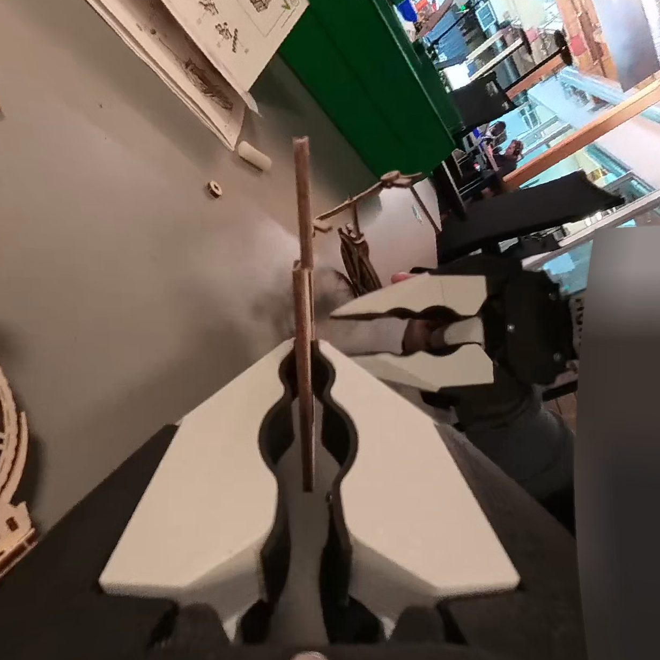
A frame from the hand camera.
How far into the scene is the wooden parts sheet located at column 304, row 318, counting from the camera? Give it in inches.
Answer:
4.3in
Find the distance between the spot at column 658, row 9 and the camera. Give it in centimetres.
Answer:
494.9cm
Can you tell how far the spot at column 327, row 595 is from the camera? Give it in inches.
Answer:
7.1in
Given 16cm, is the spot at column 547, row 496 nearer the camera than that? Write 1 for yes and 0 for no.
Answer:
0
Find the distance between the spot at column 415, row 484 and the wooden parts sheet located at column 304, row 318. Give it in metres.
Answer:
0.050m
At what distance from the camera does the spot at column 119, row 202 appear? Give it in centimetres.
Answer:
19.5cm
